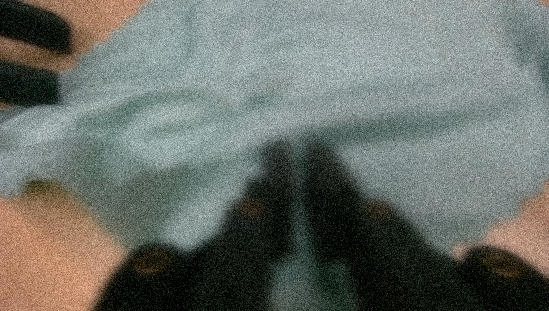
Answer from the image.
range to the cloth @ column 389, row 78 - 5.3 in
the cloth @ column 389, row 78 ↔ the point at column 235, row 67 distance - 3.1 in
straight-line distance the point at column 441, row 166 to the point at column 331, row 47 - 3.2 in
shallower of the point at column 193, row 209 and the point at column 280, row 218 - the point at column 280, row 218
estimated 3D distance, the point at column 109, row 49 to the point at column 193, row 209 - 5.5 in
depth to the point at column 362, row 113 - 5.0 in
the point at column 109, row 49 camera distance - 7.0 in
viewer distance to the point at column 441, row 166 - 4.4 in
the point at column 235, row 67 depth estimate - 6.0 in
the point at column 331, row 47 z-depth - 5.9 in
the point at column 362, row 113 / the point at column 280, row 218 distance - 2.9 in
